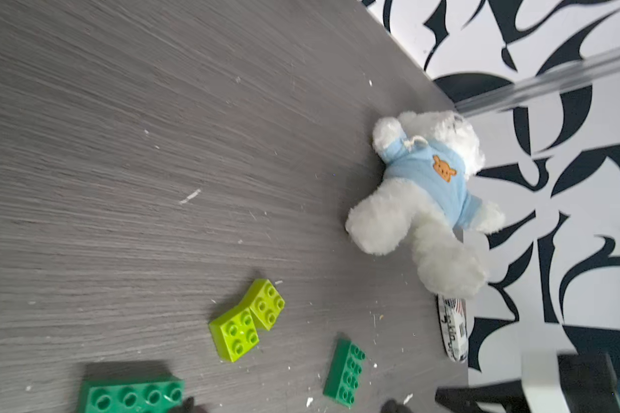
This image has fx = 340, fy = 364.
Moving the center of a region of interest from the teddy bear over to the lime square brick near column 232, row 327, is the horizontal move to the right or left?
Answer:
Left
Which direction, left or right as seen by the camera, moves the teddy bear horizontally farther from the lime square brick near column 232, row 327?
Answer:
Right
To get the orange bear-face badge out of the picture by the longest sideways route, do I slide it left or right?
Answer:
Left
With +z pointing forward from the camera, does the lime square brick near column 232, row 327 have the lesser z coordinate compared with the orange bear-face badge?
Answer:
Yes
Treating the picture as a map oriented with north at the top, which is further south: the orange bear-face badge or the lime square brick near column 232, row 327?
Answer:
The lime square brick
